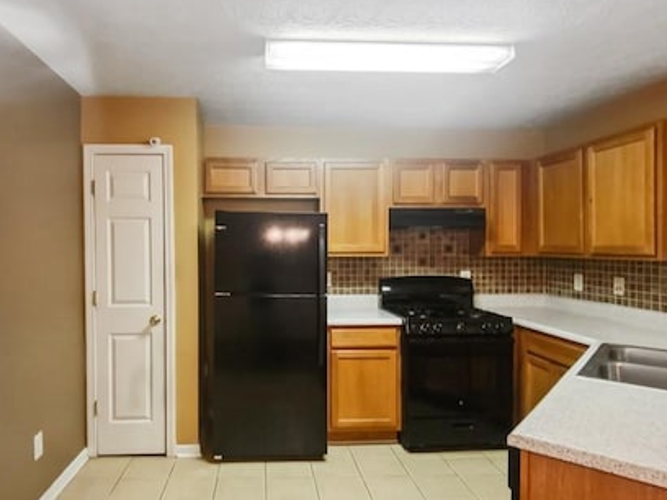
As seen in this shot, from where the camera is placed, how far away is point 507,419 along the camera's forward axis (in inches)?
133

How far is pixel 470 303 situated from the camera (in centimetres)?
404

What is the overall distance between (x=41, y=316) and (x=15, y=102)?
1059 mm

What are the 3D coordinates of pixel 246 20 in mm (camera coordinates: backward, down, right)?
(-2089, -970, -386)

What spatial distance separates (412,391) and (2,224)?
2.64 metres

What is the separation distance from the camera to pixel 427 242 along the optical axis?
4058 millimetres

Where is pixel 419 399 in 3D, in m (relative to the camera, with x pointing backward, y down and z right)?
(-3.29, 1.04, 0.57)

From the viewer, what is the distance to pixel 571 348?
114 inches

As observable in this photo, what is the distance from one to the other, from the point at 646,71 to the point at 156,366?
3364mm

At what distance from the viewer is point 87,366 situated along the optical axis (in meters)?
2.88

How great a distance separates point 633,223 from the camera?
2.97 m

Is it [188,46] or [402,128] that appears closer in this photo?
[188,46]

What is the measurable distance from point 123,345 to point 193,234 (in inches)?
34.1

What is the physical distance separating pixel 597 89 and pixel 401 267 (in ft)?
5.62

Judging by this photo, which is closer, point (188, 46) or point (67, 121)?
point (188, 46)

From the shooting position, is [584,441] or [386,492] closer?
[584,441]

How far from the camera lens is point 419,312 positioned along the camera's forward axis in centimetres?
365

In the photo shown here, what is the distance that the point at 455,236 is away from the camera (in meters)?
4.09

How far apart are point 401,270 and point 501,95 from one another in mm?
1445

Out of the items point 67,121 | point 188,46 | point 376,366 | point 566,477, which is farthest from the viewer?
point 376,366

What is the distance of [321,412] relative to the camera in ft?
10.0

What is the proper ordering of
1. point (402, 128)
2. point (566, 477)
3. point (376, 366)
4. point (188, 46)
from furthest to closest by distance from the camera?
point (402, 128) → point (376, 366) → point (188, 46) → point (566, 477)

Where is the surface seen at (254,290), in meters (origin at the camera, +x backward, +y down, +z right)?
(-2.99, 0.26, -0.52)
